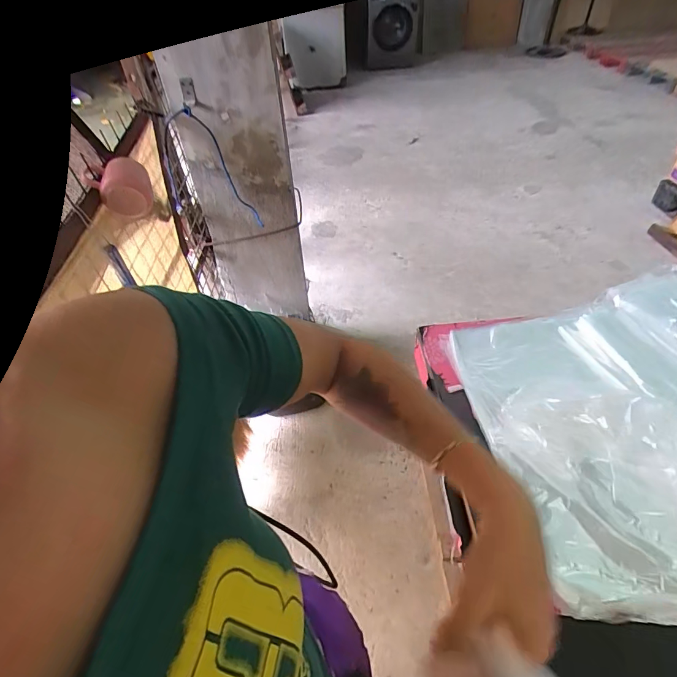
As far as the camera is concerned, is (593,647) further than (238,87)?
No

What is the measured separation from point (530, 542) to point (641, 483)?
0.372 m

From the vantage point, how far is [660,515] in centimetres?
51.2

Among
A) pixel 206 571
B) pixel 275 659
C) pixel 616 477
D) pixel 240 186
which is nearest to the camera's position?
pixel 206 571

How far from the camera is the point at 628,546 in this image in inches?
19.40

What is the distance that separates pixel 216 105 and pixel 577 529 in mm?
1215

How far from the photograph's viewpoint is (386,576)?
1.303m

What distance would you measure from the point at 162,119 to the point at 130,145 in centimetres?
17.9

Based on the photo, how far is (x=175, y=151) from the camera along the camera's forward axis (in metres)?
1.255

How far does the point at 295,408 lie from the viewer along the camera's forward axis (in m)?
1.760

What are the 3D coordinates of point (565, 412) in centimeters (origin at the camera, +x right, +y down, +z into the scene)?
(33.2, 10.8, 61.0)

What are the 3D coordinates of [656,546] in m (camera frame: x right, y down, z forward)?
(0.372, 0.243, 0.488)

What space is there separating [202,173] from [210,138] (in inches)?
5.65

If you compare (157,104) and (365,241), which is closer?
(157,104)

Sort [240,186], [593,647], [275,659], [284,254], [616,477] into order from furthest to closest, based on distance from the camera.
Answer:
[284,254], [240,186], [616,477], [593,647], [275,659]

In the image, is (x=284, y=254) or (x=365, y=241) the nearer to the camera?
(x=284, y=254)

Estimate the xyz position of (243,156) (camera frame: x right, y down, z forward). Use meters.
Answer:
(-0.282, -0.542, 1.242)

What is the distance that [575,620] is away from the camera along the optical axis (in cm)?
44.7

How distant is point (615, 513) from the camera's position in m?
0.521

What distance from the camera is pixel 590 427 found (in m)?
0.593

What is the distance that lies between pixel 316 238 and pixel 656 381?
8.043 feet

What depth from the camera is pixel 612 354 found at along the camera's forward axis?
71.3 cm

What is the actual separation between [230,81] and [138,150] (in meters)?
0.296
